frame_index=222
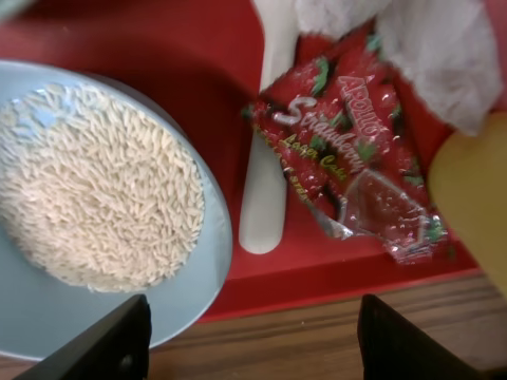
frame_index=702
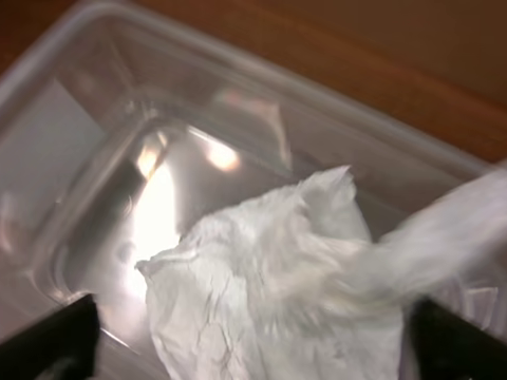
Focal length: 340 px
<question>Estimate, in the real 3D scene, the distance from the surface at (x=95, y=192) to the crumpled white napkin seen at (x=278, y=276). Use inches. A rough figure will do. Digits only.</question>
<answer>6</answer>
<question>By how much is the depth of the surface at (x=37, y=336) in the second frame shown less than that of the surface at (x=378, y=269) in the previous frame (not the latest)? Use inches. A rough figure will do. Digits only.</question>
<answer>5</answer>
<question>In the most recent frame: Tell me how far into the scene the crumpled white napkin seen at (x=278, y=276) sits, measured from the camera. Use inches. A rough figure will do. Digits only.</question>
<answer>9</answer>
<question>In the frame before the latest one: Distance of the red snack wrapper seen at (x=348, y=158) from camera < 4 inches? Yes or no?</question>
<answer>No.</answer>
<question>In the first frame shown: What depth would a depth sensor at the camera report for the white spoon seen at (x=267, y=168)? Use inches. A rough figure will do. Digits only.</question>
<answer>6</answer>
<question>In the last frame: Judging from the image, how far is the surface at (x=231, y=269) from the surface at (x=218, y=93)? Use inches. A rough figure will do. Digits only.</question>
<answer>5</answer>
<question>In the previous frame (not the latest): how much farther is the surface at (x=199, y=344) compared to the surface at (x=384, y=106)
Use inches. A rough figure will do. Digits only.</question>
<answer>3</answer>
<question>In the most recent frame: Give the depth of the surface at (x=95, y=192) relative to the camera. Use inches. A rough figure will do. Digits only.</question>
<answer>10</answer>
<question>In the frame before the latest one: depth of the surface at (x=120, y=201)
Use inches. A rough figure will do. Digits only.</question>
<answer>6</answer>
